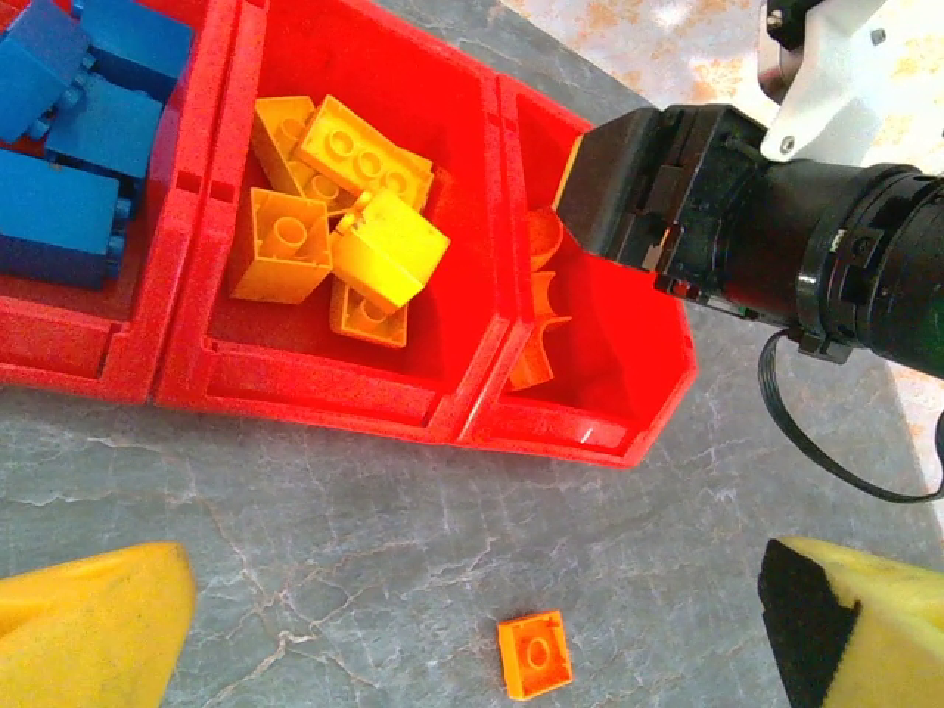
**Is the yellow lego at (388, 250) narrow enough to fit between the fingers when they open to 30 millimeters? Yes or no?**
no

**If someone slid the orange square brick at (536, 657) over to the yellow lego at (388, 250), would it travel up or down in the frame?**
up

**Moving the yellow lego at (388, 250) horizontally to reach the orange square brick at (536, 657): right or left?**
right

